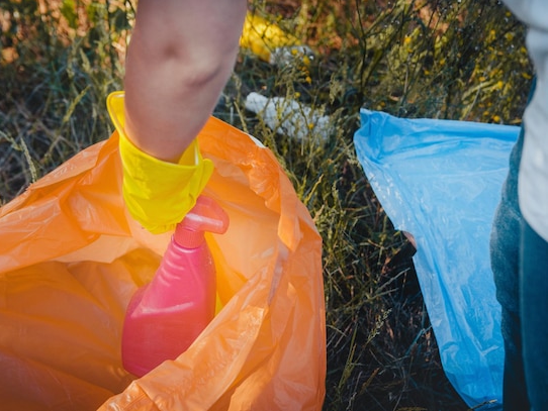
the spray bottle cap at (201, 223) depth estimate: 117 cm
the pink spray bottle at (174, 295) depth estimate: 124 cm
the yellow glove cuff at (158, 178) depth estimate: 101 cm
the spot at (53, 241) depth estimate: 128 cm
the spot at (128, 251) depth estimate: 144 cm
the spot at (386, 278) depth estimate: 146 cm
